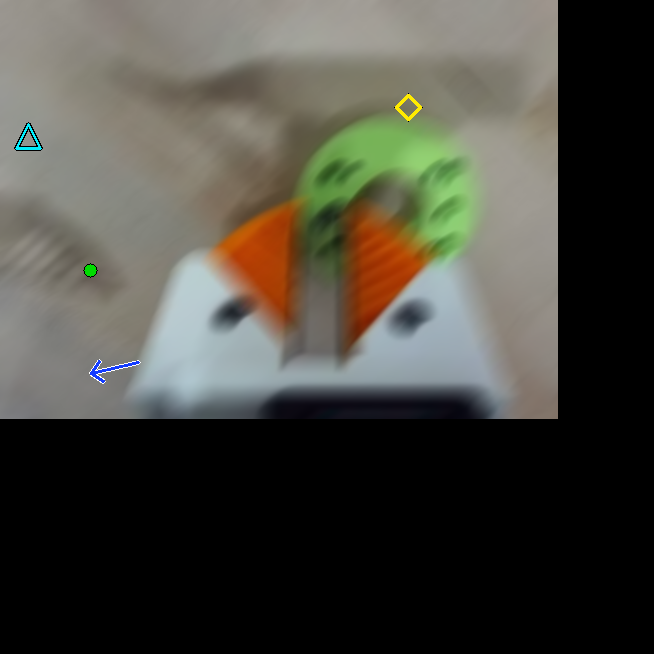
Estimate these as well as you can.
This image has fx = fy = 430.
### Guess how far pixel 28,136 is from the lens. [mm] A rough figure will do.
approximately 220 mm

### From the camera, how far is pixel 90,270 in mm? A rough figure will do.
approximately 234 mm

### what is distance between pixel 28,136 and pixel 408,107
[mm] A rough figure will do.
approximately 192 mm

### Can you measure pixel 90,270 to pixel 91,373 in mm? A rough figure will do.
approximately 61 mm

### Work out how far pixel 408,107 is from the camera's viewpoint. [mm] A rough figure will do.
approximately 217 mm

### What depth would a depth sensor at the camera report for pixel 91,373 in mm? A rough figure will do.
approximately 248 mm

